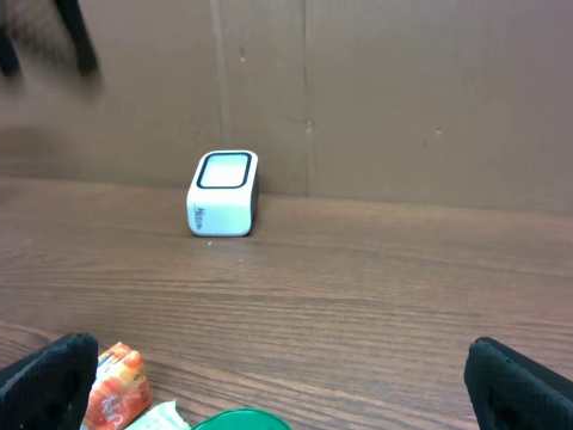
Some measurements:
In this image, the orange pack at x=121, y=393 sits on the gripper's left.
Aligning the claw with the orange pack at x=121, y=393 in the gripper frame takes 11.5 centimeters left and 15.6 centimeters down.
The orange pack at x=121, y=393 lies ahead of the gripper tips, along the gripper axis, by 12.1 centimeters.
